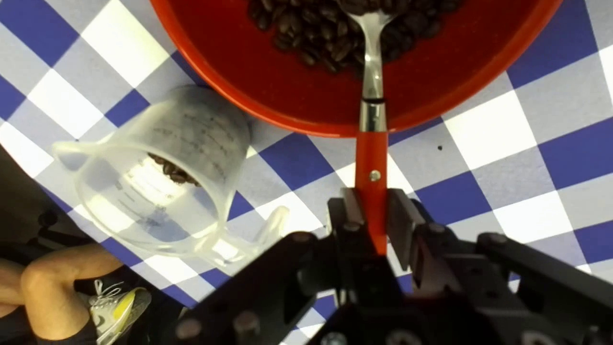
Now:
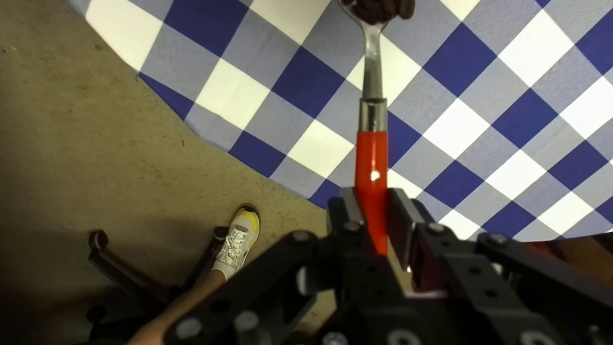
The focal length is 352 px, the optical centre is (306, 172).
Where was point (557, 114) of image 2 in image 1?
hidden
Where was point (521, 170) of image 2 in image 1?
hidden
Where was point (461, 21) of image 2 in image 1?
hidden
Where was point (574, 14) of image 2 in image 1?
hidden
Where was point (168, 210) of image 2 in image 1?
hidden
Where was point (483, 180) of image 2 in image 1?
[298, 328]
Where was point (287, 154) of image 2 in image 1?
[141, 261]
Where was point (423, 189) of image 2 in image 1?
hidden
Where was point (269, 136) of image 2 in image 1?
[127, 247]
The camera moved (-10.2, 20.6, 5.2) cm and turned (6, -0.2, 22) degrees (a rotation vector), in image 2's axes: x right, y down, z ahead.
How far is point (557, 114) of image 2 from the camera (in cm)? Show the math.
Match in image 1: hidden, so can't triangulate
Depth by eye ≈ 30.5 cm
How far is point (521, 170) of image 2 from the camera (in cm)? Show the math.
Match in image 1: hidden, so can't triangulate
Depth by eye ≈ 33.6 cm
